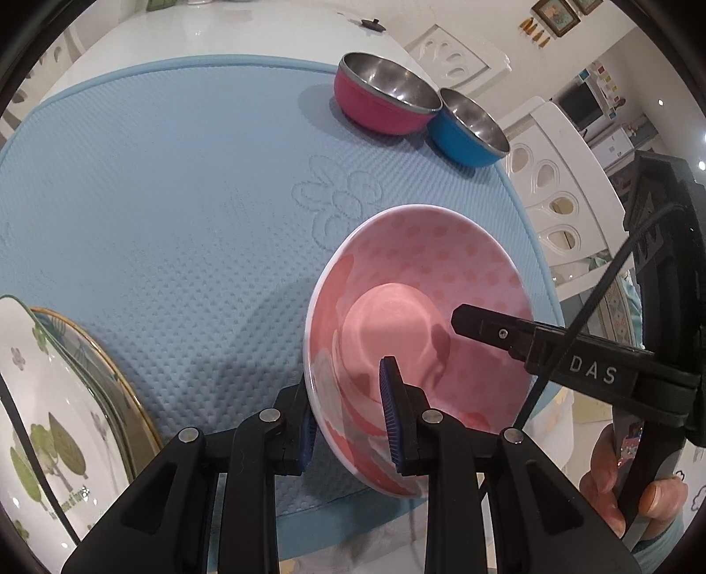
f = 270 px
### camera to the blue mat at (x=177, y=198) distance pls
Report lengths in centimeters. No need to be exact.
I'd say 16cm.

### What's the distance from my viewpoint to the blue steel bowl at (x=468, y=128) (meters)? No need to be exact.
Estimated at 0.23m.

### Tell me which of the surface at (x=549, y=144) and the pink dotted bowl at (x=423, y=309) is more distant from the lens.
The surface at (x=549, y=144), by depth.

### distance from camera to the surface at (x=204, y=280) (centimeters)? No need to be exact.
It's 15cm away.

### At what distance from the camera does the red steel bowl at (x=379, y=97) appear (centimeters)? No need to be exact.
I'd say 19cm.

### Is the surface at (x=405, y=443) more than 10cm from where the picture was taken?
no

